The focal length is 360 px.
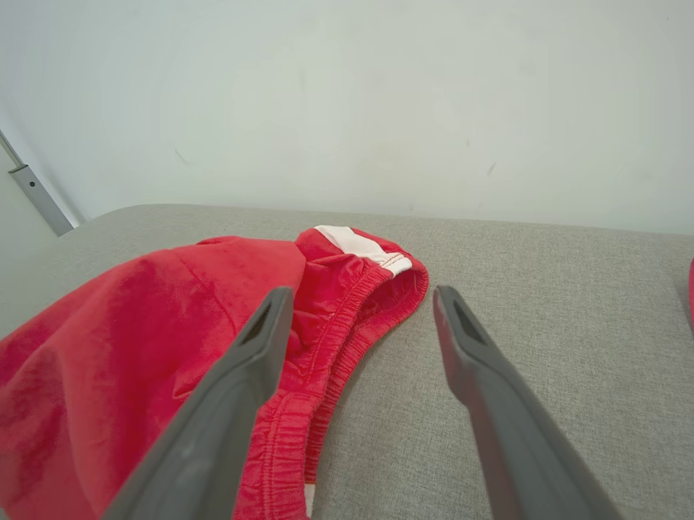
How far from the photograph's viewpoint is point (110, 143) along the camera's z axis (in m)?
0.743

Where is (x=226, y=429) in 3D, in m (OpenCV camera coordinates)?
(-0.022, 0.031, 0.066)

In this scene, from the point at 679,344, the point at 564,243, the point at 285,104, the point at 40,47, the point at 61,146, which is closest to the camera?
the point at 679,344

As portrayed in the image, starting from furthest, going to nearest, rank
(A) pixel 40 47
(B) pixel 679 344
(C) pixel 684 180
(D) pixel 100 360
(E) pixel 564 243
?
(A) pixel 40 47
(C) pixel 684 180
(E) pixel 564 243
(B) pixel 679 344
(D) pixel 100 360

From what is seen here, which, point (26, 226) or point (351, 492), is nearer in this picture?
point (351, 492)

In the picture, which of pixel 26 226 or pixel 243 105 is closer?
pixel 243 105

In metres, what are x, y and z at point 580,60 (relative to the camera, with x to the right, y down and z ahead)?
(0.247, -0.213, 0.352)

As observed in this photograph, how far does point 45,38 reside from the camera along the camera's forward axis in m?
0.650

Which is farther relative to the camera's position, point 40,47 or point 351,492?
point 40,47

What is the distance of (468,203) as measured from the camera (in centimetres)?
49.8

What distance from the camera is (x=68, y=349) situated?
154mm

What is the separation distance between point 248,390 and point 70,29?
0.821m

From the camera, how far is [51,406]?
0.534ft

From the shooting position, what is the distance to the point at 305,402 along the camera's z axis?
0.167 m

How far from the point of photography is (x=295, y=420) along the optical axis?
0.517 ft

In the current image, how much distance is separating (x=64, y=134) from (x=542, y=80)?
0.926 metres

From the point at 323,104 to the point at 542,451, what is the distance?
515 mm

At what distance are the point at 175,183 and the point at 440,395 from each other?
0.705 metres

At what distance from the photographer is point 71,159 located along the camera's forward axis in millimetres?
833

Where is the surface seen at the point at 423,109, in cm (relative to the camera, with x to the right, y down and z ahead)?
(9.9, -19.5, 45.0)

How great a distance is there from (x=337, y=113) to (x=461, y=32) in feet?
0.628

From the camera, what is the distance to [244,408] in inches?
2.89

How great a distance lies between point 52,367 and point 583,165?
1.670 feet
